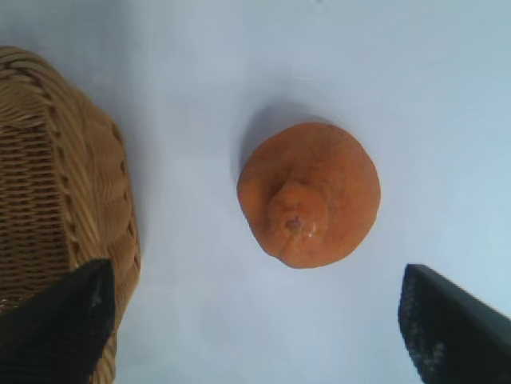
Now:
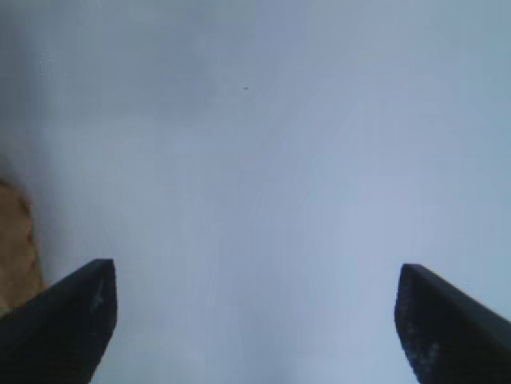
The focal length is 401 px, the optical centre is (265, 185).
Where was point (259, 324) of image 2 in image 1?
[368, 293]
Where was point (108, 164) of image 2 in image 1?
[196, 96]
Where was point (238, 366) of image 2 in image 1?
[341, 341]
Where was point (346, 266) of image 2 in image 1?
[488, 225]
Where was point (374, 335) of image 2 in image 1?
out of view
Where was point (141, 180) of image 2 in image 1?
[232, 114]
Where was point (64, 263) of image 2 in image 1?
[152, 209]
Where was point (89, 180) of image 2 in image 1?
[176, 115]
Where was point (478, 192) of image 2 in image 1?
out of view
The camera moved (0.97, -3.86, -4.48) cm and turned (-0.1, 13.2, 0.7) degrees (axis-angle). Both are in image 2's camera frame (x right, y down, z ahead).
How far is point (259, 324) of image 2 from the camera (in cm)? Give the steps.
Match in image 1: (368, 293)
Lens distortion: small
With the camera's turn undone = (368, 293) rotated by (0.1, -13.2, -0.7) degrees = (275, 288)
Parallax in y = 288 - 324 = -36 px
Pixels from centre = 288 - 185 = 103 px
Depth = (focal length * move down - pixels from centre * move ahead) / parallax = (401 * (-3.86) - 103 * (-4.48)) / (-36) = (-1547.86 - (-461.44)) / (-36) = -1086.42 / (-36) = 30.2 cm
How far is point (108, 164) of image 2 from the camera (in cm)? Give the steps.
Match in image 1: (196, 96)
Lens distortion: small
With the camera's turn undone = (196, 96) rotated by (0.1, -13.2, -0.7) degrees = (94, 90)
Parallax in y = 90 - 164 = -74 px
Pixels from centre = 90 - 185 = -95 px
Depth = (focal length * move down - pixels from centre * move ahead) / parallax = (401 * (-3.86) - (-95) * (-4.48)) / (-74) = (-1547.86 - 425.6) / (-74) = -1973.46 / (-74) = 26.7 cm
